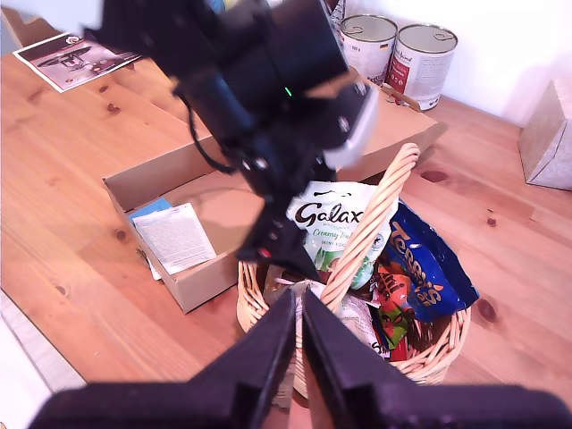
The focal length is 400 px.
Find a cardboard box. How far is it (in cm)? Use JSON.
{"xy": [545, 142], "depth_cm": 60.0}
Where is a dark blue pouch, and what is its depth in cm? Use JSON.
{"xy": [441, 290], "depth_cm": 35.5}
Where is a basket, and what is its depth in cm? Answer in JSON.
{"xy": [425, 368], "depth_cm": 32.9}
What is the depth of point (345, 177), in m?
0.56
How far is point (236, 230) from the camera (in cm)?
55.7
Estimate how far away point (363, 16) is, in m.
0.75
